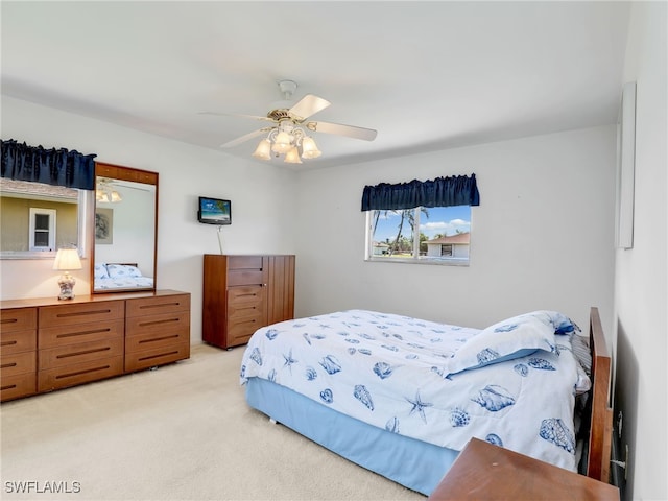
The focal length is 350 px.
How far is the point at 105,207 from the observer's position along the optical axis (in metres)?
3.64

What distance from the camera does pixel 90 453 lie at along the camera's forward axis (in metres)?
2.12

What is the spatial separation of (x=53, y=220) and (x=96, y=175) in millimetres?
592

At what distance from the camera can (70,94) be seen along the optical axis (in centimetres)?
295

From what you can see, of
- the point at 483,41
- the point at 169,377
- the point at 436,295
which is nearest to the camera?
the point at 483,41

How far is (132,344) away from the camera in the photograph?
337 cm

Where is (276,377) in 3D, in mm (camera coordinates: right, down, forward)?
(-405, 887, 2465)

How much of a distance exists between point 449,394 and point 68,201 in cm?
372

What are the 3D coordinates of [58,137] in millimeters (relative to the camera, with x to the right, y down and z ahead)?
(-2597, -1069, 3326)

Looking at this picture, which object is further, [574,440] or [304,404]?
[304,404]

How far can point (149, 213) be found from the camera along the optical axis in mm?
3994

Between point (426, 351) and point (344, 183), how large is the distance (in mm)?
3369

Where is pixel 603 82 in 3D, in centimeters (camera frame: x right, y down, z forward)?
(194, -121, 254)

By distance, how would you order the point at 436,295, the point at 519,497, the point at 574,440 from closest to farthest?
the point at 519,497, the point at 574,440, the point at 436,295

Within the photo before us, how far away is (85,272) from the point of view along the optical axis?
353 cm

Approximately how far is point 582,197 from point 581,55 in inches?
66.9

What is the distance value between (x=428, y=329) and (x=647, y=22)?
2243 millimetres

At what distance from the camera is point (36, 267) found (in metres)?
3.20

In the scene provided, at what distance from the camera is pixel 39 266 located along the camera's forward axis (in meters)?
3.22

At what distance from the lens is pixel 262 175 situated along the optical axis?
5.24 meters

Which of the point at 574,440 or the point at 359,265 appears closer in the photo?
the point at 574,440

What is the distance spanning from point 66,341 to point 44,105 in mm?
2135
